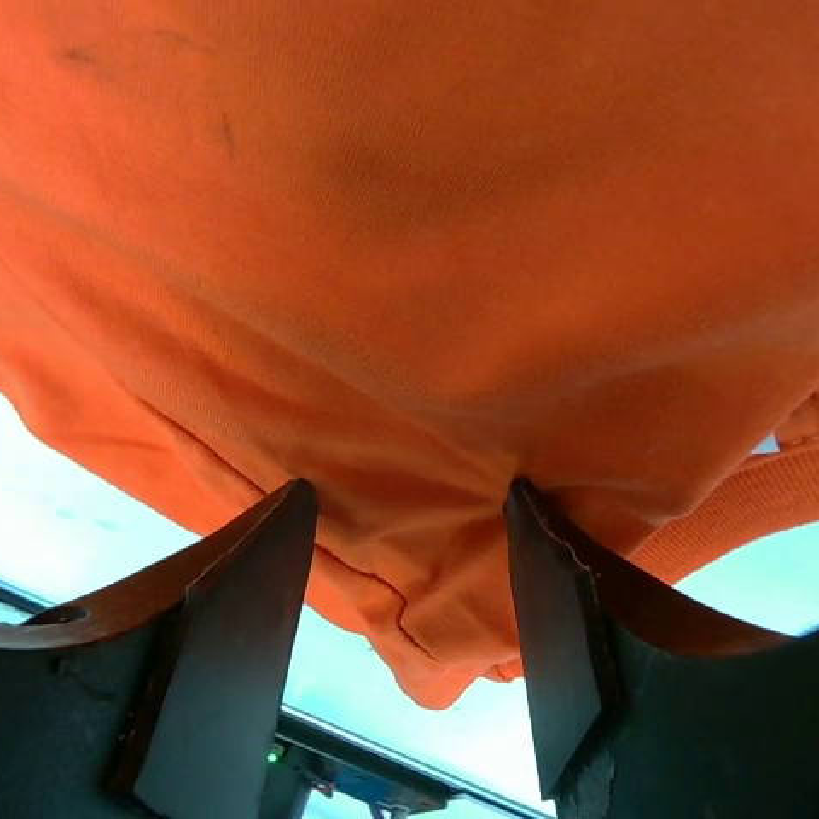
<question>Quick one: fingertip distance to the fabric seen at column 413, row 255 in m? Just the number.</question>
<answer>0.061</answer>
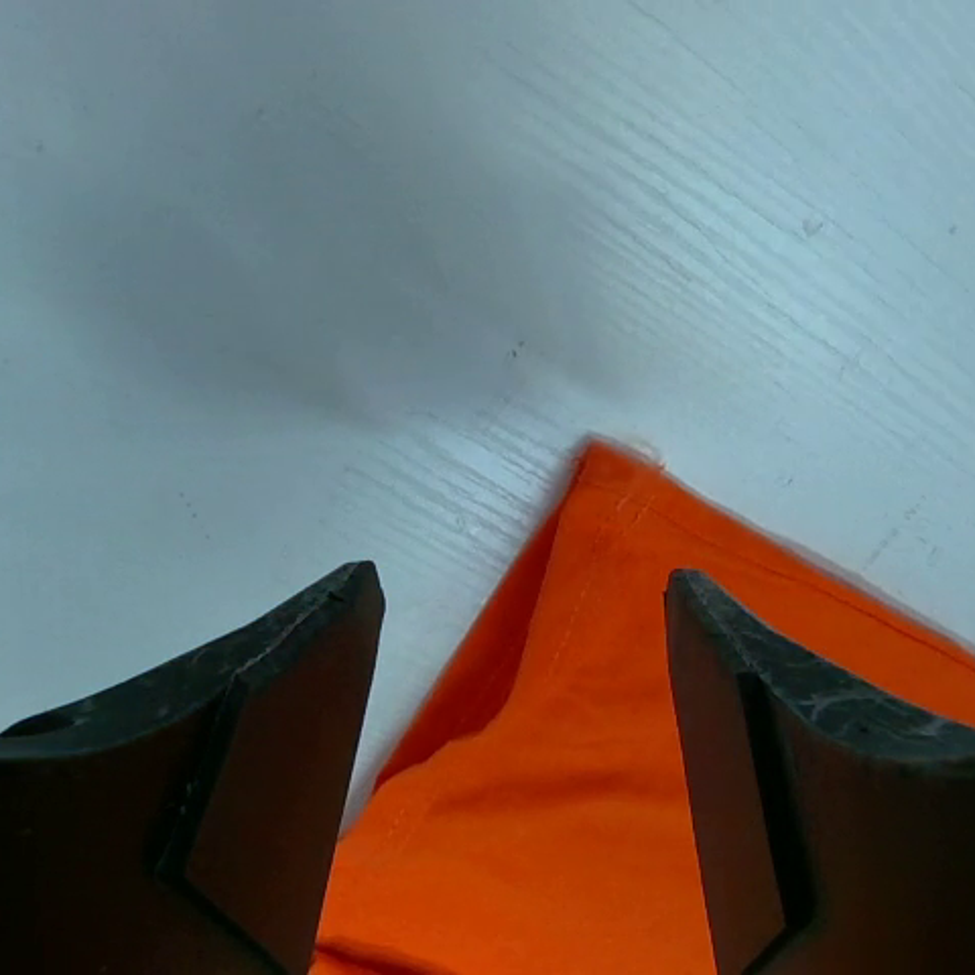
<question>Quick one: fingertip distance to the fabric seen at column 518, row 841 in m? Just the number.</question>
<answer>0.130</answer>
